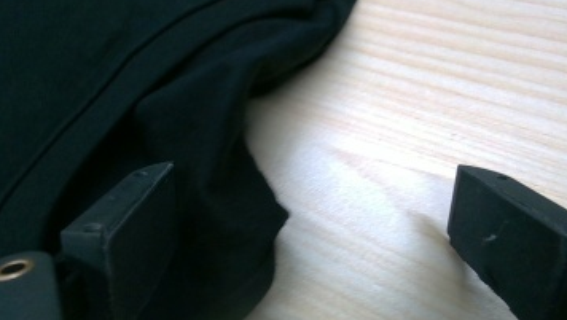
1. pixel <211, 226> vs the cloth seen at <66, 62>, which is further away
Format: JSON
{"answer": "cloth seen at <66, 62>"}
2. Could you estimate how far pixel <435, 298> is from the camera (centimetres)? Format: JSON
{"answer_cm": 9.9}
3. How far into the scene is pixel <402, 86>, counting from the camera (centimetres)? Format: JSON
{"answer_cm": 13.5}
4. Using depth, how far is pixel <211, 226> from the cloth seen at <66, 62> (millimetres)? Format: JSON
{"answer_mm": 107}
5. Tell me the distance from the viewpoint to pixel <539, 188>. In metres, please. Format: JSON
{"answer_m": 0.112}
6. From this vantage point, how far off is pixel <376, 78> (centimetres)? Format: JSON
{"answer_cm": 13.8}
